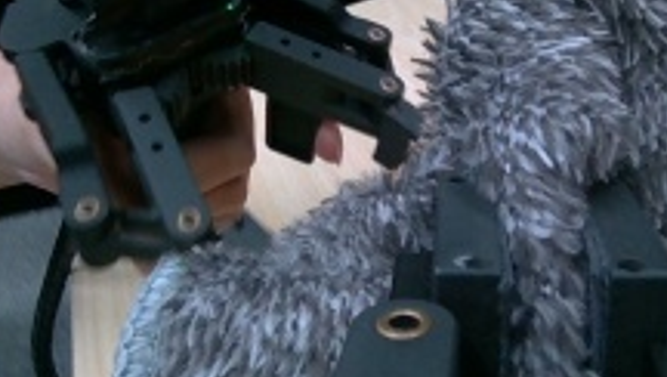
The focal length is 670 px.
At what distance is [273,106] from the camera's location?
234 mm

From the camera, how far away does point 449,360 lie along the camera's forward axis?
6.4 centimetres

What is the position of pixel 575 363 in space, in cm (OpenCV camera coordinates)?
(2.9, 2.1, 7.6)

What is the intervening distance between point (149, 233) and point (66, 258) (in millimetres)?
218

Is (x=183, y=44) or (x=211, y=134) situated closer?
(x=183, y=44)

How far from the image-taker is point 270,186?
1.273 ft

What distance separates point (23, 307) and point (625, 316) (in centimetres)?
155.5

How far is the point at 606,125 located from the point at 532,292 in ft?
0.08

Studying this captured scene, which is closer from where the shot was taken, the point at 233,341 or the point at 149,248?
the point at 233,341

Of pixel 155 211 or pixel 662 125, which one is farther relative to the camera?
pixel 155 211

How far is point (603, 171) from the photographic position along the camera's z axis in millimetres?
84

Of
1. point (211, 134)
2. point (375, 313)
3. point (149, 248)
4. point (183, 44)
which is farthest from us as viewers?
point (211, 134)

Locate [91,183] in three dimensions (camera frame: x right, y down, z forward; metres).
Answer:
(-0.055, -0.001, 0.170)

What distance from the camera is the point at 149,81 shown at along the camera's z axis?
0.20m

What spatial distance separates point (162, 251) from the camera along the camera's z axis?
0.17 metres

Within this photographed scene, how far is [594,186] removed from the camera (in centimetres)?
8.5

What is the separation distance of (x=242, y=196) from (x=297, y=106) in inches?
2.20

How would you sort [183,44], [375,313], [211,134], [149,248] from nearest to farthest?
[375,313], [149,248], [183,44], [211,134]

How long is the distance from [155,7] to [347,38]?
5.5 cm

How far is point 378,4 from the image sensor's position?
0.57 metres

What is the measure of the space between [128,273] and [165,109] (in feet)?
0.58

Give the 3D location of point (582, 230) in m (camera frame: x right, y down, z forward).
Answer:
(0.031, 0.005, 0.080)

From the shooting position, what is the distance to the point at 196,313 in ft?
0.29
